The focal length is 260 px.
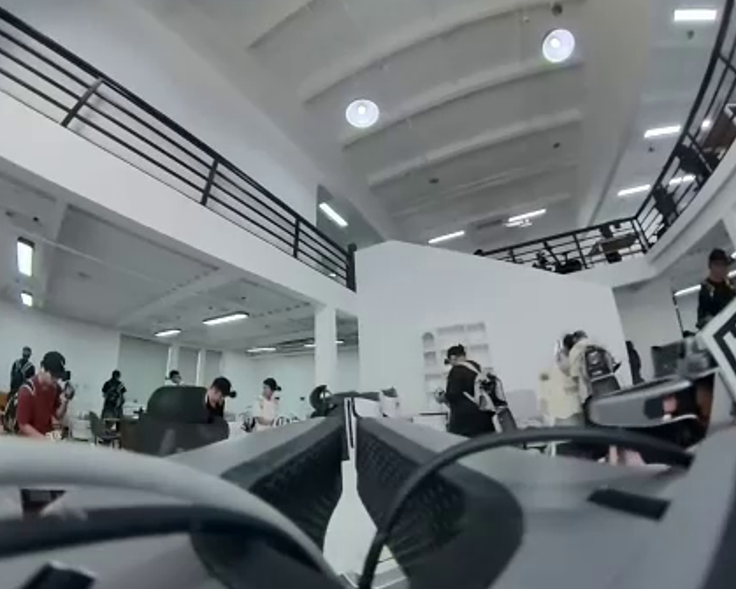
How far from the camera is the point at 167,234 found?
6.342ft

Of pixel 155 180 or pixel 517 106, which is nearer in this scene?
pixel 155 180

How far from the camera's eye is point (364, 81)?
4.212m

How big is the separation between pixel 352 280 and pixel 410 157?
345.4 cm

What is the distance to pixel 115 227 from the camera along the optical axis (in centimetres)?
200.0

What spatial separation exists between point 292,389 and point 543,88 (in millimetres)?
9291

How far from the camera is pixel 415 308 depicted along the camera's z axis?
14.072 ft

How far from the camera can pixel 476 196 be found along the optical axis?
714.0 cm

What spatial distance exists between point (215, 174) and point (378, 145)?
419.8 cm

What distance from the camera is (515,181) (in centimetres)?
661.8

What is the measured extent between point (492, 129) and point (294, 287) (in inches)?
223.71

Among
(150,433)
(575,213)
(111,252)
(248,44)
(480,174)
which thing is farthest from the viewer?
(575,213)

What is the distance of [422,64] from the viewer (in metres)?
3.928

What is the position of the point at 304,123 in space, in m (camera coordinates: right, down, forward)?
(-1.172, -3.292, 4.440)

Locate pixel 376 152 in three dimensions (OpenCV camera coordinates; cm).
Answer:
(25.2, -338.6, 582.7)

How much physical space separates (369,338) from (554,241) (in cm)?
509.9

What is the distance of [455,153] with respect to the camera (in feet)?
18.926

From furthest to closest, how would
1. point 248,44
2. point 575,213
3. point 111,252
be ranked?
point 575,213 > point 248,44 > point 111,252

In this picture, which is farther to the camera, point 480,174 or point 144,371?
point 480,174

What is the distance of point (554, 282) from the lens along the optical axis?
356.1cm

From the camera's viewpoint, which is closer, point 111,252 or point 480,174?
point 111,252

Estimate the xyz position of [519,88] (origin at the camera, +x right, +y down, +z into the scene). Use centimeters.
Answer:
(323.5, -420.3, 428.4)

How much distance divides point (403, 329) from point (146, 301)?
4.591 meters
